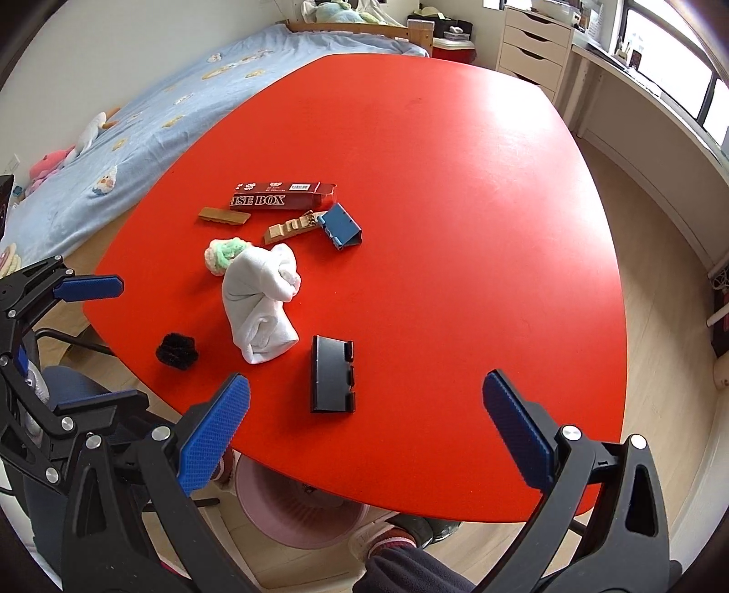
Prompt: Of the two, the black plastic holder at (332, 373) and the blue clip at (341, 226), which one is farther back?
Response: Measured from the camera, the farther of the black plastic holder at (332, 373) and the blue clip at (341, 226) is the blue clip.

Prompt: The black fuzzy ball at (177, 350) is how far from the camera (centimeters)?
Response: The black fuzzy ball at (177, 350) lies at roughly 14 cm from the camera.

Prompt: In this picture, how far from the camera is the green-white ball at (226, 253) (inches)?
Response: The green-white ball at (226, 253) lies at roughly 7 in from the camera.

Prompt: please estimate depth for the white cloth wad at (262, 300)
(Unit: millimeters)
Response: The estimated depth of the white cloth wad at (262, 300) from the camera is 152 mm.

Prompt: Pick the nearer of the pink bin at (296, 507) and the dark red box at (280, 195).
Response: Between the pink bin at (296, 507) and the dark red box at (280, 195), the one closer to the camera is the dark red box.

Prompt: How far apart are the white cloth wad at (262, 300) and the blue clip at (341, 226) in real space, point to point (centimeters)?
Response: The Euclidean distance from the white cloth wad at (262, 300) to the blue clip at (341, 226) measures 7 cm.

